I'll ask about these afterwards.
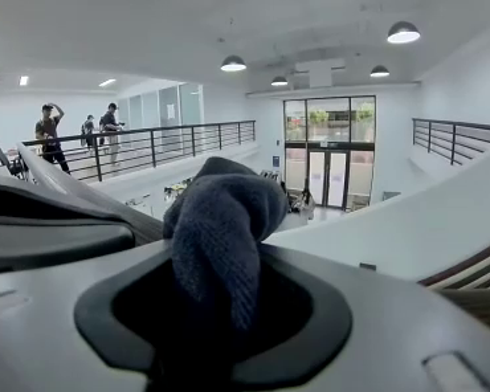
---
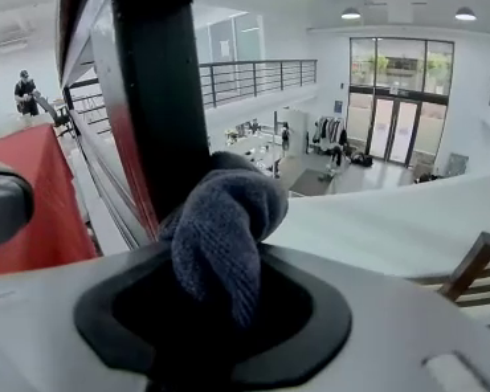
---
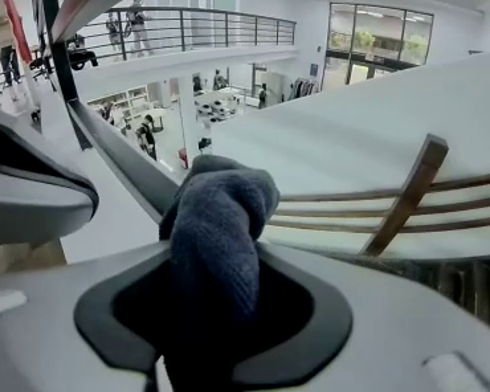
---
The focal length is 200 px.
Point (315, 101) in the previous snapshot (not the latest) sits 22.2 ft from the camera.
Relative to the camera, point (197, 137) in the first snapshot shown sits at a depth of 17.5 ft.
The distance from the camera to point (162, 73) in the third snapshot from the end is 11.5 ft.
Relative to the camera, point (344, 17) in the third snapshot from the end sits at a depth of 9.8 ft.
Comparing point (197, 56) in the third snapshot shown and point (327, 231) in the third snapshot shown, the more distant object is point (197, 56) in the third snapshot shown.
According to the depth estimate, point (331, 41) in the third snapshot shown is 17.5 ft from the camera.
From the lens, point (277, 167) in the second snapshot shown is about 21.1 ft away.
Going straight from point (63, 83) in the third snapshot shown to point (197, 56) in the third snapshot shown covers 12.0 ft.
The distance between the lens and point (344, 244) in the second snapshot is 6.2 ft.
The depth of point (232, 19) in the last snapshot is 12.3 ft.
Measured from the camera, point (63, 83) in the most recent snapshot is 1.0 ft away.
